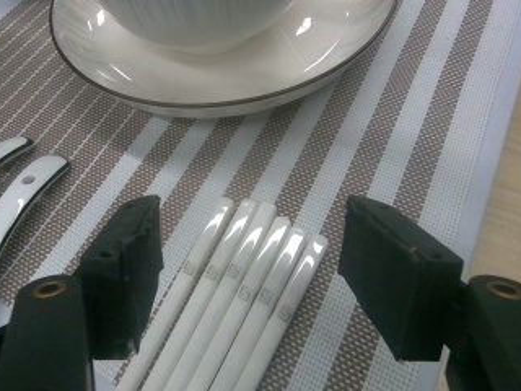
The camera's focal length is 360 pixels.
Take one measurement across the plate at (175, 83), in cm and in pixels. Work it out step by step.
Actual size ≈ 13.4 cm
Edge pixels: (65, 58), (355, 58)
Size in pixels = 355 - 65 = 290 px
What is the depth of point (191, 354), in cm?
12.7
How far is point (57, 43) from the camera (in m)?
0.174
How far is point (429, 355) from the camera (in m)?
0.071
